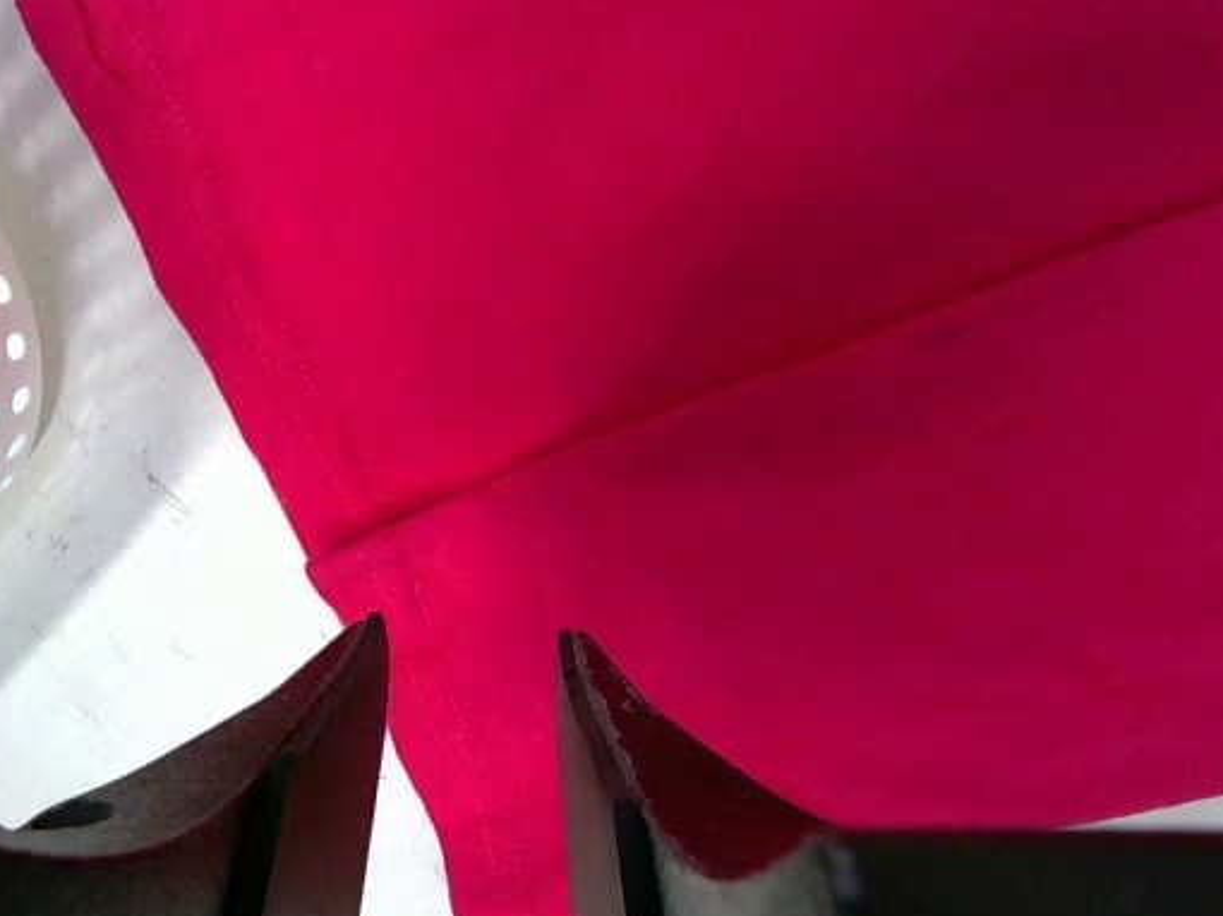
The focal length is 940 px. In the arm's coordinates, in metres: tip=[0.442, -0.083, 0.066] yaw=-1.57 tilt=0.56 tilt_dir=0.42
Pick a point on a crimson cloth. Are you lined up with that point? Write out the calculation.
Crimson cloth: pixel (785, 324)
Spot straight below the gripper: (541, 537)
Gap right in the picture ~ 0.043 m
Gap up in the picture ~ 0.045 m
Picture right, in the arm's axes = (cos(yaw), sin(yaw)) = (cos(-1.57), sin(-1.57)) = (0.001, -1.000)
Picture up, in the arm's axes = (-sin(yaw), cos(yaw)) = (1.000, 0.001)
Move = gap right * picture right + gap up * picture up = 0.043 * (0.001, -1.000) + 0.045 * (1.000, 0.001) = (0.045, -0.043) m
Goal = tip + move = (0.442, -0.083) + (0.045, -0.043) = (0.487, -0.126) m
Distance to move = sqrt(0.045**2 + (-0.043)**2) = 0.062 m
Lined up (within 0.02 m)? 0.062 >= 0.02, so no
